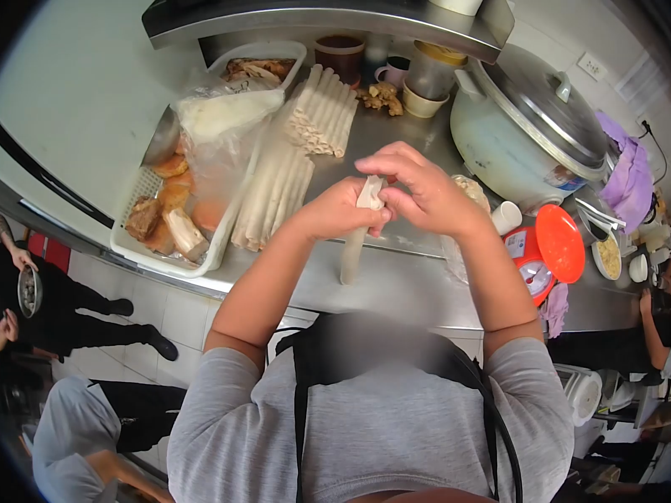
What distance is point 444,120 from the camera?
60.9 centimetres

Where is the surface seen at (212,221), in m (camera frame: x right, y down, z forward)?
(-0.242, -0.057, 0.461)

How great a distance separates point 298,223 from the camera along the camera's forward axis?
0.879 ft

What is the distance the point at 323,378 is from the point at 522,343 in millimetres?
230

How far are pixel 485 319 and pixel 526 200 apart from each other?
0.374 metres

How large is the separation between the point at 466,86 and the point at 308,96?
13.22 inches

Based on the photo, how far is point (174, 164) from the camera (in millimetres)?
456

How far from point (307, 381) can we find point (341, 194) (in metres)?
0.182

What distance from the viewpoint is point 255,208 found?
443 mm

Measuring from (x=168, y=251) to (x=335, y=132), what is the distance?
458 mm

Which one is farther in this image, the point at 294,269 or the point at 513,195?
the point at 513,195

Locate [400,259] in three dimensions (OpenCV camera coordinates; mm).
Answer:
(132, 16, 518)

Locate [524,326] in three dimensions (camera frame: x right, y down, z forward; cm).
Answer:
(26.0, 10.5, 27.4)

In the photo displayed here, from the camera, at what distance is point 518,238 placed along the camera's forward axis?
466mm

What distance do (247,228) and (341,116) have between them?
363 millimetres

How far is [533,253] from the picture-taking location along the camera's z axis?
0.429m

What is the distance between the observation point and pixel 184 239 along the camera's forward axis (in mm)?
425

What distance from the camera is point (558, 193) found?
41.1 centimetres

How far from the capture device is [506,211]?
18.98 inches
